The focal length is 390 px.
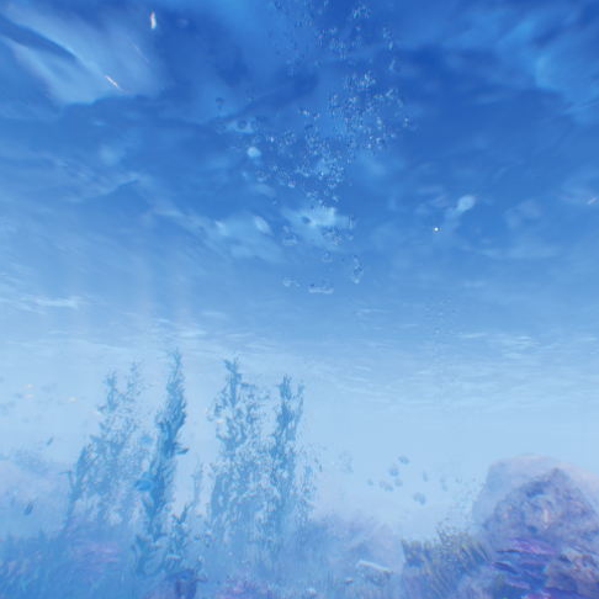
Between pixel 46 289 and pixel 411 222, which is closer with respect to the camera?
pixel 411 222

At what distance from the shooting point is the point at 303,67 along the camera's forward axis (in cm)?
903

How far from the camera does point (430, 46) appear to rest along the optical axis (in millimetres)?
8306

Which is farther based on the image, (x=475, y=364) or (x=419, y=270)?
(x=475, y=364)

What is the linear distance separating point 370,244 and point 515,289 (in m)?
7.86

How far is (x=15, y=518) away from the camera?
18.7m

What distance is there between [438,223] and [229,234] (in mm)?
7931

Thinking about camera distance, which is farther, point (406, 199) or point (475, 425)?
point (475, 425)

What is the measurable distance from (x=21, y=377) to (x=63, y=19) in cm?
5944

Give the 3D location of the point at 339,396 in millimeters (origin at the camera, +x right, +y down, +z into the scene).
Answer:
(5202, 12402, 49601)

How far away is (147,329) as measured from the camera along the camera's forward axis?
2903 cm

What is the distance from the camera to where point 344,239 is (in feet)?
50.8

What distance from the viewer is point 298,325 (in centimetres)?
2550

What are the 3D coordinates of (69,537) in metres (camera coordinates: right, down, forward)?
(-7.45, 7.79, 12.85)

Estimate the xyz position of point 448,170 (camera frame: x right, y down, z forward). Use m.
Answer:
(4.37, -3.74, 11.52)

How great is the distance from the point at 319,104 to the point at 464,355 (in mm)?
23899

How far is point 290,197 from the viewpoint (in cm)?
1338

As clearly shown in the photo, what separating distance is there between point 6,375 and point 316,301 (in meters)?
52.7

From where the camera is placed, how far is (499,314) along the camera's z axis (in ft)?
69.0

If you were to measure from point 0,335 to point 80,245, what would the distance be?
2314 centimetres

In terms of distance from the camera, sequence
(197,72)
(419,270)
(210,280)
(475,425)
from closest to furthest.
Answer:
1. (197,72)
2. (419,270)
3. (210,280)
4. (475,425)

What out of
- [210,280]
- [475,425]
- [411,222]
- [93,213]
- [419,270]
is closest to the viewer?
[411,222]

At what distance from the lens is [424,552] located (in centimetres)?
1001
